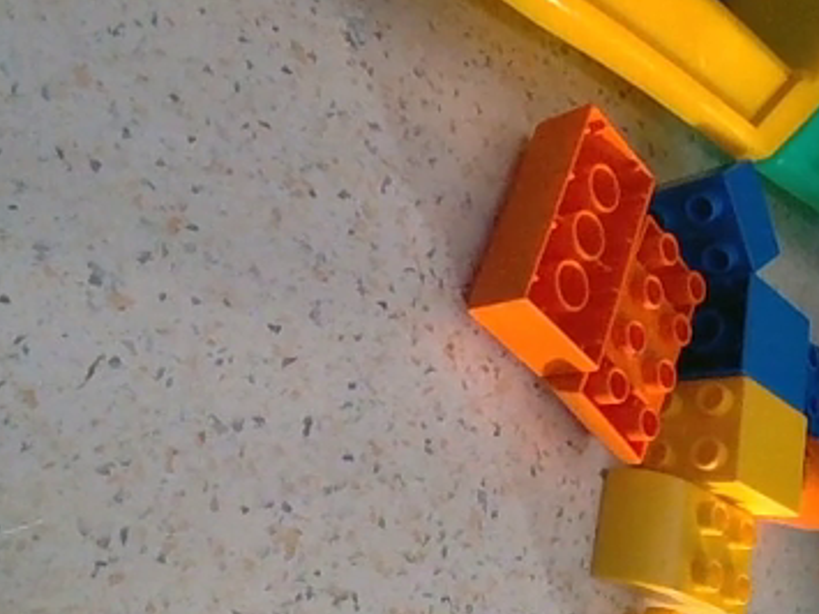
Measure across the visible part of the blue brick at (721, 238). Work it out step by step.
Actual size ≈ 3.1 cm
Edge pixels: (700, 178), (735, 278)
Size in the image = √((735 − 700)² + (278 − 178)²) = 106 px
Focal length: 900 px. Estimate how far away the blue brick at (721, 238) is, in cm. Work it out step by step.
Distance from the camera = focal length × actual size ÷ size in the image = 900 × 3.1 ÷ 106 = 26.3 cm
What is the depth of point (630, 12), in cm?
22.1
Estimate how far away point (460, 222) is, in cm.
22.9
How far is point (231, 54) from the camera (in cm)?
18.9
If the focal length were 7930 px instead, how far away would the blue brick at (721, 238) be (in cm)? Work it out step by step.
Distance from the camera = focal length × actual size ÷ size in the image = 7930 × 3.1 ÷ 106 = 231.9 cm
